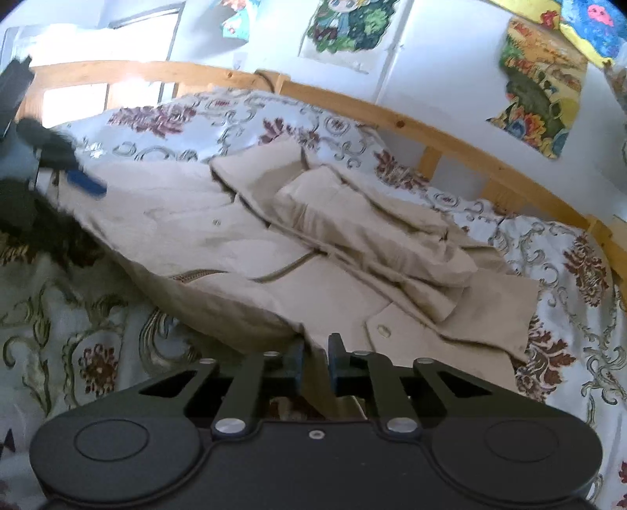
The distance from the camera to the spot at <552, 346> is three hundred millimetres.
The distance from the camera to the spot at <416, 90> is six hundred seventy-five millimetres.
The distance from the camera to the spot at <167, 173> is three hundred sixty millimetres.
The distance from the camera to the spot at <311, 312> is two hundred seventy-three millimetres.
The distance from the camera to the spot at <214, 298> is one hundred forty-eight millimetres.
